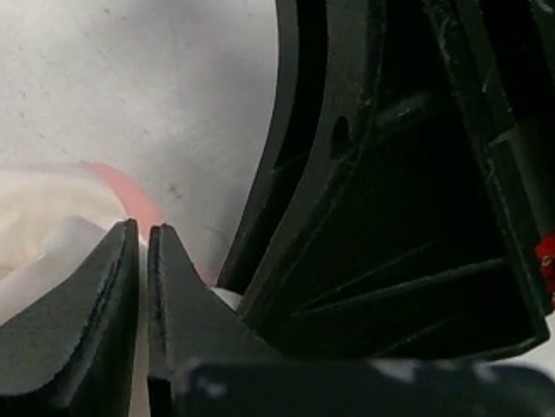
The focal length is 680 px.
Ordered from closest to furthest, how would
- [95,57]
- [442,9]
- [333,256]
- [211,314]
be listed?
[211,314], [442,9], [333,256], [95,57]

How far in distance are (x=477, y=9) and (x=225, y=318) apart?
7.6cm

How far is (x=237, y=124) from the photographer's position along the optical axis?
0.769ft

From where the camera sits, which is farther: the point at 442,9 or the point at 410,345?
the point at 410,345

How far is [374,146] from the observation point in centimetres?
13.9

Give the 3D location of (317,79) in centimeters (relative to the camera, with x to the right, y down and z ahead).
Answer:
(1.0, -3.2, 16.8)

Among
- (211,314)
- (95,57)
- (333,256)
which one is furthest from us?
(95,57)

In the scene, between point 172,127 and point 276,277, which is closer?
point 276,277

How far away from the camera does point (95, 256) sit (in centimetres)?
11.6

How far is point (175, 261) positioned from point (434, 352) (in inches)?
3.12

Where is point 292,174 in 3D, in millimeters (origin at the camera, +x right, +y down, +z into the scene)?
(3, -9, 173)

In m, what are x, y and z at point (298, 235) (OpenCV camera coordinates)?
(0.004, 0.006, 0.152)

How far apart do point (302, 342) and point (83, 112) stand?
96 millimetres

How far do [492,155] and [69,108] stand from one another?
4.78 inches

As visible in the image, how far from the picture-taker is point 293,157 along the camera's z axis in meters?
0.173

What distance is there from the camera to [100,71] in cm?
20.9

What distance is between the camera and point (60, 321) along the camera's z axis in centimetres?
8.7

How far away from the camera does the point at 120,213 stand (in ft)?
0.602

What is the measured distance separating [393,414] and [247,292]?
135mm

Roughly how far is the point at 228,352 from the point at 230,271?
0.336ft

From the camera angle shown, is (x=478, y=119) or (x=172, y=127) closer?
(x=478, y=119)

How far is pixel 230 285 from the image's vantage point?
7.14 inches

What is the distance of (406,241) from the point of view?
0.517 ft
